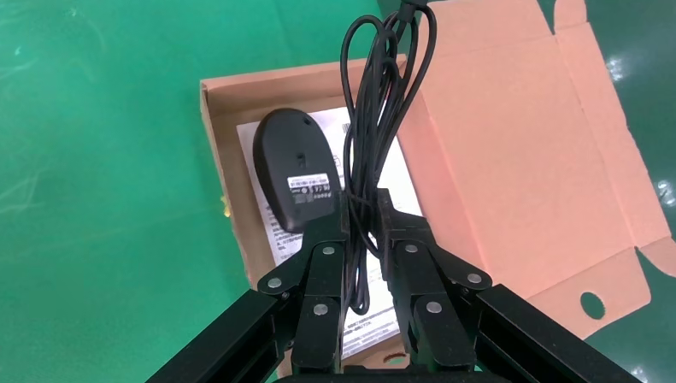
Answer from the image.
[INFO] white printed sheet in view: Y
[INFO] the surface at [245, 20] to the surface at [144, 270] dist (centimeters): 22.7
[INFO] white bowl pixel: not in this picture
